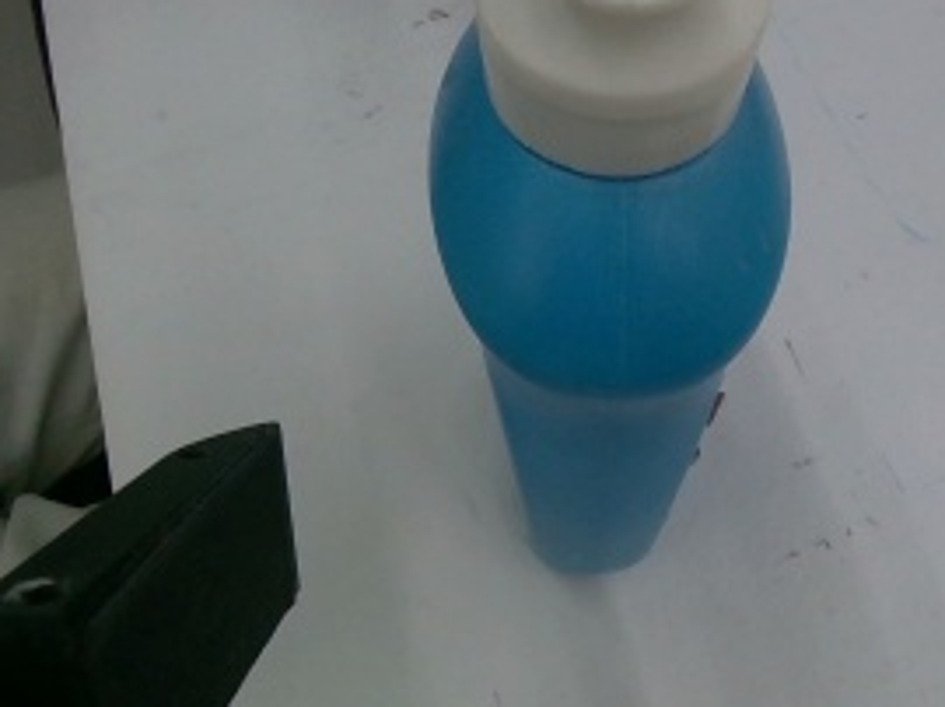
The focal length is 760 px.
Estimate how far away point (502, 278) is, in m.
0.099
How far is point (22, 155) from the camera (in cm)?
111.1
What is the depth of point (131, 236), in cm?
29.1
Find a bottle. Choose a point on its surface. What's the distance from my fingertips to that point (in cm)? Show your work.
Where the fingertips would meet: at (632, 453), depth ≈ 11.2 cm
Bottle: at (614, 180), depth ≈ 9.0 cm
Forward = object depth - fingertip depth = 9.0 - 11.2 = -2.2 cm
Right of the fingertips ≈ -0.4 cm
Down from the fingertips ≈ -3.3 cm
Total distance = sqrt(forward^2 + right^2 + down^2) = sqrt((-2.2)^2 + (-0.4)^2 + (-3.3)^2) = 4.0 cm
